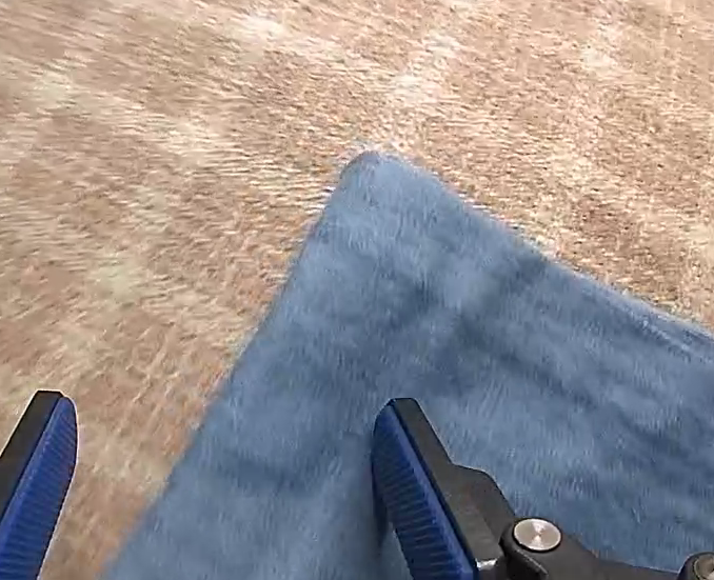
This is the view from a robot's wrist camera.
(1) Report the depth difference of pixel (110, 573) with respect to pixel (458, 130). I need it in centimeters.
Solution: Around -3.9 centimeters.
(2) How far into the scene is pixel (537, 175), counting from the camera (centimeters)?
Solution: Around 16.2 centimeters.
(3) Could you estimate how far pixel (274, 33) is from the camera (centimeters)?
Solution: Around 16.8 centimeters.
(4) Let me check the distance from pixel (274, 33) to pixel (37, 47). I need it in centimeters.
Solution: Around 7.2 centimeters.
